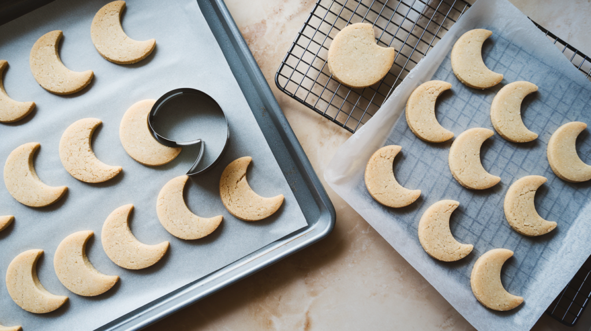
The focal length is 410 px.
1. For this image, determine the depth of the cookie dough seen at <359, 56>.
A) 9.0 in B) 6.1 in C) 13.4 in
C)
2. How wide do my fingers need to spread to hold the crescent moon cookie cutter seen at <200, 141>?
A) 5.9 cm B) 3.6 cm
A)
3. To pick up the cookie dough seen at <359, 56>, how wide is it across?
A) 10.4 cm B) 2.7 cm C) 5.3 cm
C)
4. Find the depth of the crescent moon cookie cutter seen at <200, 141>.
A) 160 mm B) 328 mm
B)
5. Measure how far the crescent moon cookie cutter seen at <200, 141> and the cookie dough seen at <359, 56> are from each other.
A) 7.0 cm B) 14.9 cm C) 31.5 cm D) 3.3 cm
B)
